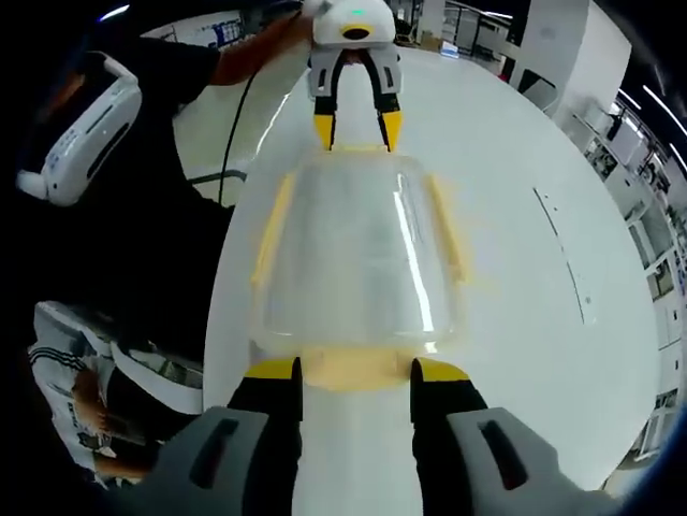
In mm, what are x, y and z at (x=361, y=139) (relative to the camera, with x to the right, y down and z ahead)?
(11, -244, 404)

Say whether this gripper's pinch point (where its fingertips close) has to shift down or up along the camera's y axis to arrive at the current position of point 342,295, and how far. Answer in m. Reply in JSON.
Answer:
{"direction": "up", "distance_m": 0.024}

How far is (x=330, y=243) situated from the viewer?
0.24 metres

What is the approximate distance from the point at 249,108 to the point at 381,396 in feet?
10.21

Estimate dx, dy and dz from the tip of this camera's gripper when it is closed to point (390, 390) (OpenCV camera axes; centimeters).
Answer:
(2.5, 8.0, 8.2)

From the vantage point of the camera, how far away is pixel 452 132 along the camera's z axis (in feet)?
1.42

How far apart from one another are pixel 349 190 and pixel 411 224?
0.276 feet

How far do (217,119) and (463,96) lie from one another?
2.85m

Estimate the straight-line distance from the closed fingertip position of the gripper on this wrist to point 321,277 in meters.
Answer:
0.11

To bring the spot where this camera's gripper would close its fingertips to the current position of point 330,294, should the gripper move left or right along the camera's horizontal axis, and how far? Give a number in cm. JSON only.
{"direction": "left", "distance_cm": 3.5}

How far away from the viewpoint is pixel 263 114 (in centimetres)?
197.4

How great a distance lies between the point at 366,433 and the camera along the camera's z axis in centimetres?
18.8

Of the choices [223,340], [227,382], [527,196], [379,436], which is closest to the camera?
[379,436]

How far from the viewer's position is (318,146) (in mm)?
393

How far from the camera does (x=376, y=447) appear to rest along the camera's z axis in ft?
0.59

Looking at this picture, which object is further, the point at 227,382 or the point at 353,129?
the point at 353,129

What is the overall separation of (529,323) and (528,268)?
0.288 ft

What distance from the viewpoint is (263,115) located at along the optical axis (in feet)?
6.43

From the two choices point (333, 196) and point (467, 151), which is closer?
point (333, 196)

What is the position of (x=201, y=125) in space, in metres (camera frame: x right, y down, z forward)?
(-2.020, -1.795, 2.041)

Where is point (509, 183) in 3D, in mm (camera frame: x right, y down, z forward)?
(310, -159, 359)

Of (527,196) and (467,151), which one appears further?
(467,151)

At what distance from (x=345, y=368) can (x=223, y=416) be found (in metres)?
0.08

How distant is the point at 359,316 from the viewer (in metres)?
0.20

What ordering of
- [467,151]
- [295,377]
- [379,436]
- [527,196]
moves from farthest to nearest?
[467,151] > [527,196] > [379,436] > [295,377]

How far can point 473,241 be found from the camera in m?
0.29

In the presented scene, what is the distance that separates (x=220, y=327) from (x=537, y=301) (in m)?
0.44
